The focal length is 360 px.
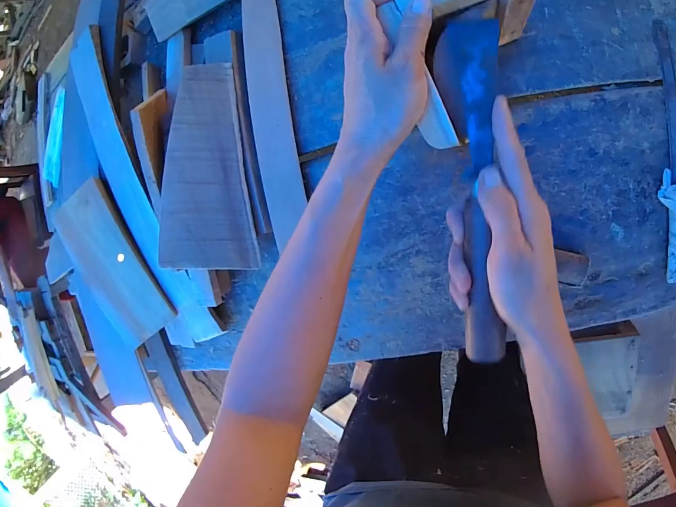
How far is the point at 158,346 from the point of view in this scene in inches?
23.79

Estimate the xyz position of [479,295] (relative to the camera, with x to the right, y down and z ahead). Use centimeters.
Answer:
(9.9, 3.0, 24.0)

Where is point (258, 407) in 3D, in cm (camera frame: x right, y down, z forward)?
(-6.2, 10.8, 24.1)

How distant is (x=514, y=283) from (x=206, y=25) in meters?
0.52

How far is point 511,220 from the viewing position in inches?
8.13

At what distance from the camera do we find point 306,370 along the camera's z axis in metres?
0.25

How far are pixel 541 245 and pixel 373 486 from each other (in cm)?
37.1

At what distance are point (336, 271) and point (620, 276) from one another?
0.32 meters

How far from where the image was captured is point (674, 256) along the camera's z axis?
0.893 feet

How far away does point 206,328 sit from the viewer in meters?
0.51

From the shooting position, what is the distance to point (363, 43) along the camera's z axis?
207mm

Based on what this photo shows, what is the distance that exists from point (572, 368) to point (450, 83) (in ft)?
0.74

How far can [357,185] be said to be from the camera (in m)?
0.23

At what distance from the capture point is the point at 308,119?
1.344 ft

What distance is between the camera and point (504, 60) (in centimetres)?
30.6

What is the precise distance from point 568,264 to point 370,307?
238 millimetres

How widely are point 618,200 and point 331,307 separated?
315 mm

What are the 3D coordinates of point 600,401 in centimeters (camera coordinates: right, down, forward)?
(49.1, 29.0, 51.9)
